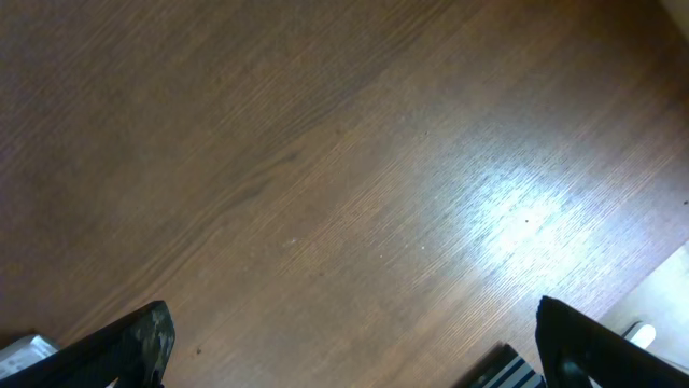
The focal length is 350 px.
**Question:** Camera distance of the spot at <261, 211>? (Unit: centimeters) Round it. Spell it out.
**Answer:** Thirty-five centimetres.

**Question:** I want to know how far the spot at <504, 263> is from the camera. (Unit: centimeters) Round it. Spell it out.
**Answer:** Thirty-eight centimetres.

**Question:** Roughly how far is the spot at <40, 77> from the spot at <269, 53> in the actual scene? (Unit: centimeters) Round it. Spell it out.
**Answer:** Twenty-one centimetres.

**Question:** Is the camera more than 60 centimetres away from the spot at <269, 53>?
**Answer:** No.

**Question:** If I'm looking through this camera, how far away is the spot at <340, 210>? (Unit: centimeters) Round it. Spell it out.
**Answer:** Thirty-five centimetres.

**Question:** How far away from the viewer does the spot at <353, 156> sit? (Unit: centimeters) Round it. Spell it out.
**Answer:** Thirty-five centimetres.

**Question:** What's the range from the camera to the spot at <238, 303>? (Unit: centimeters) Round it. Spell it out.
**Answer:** Thirty-six centimetres.

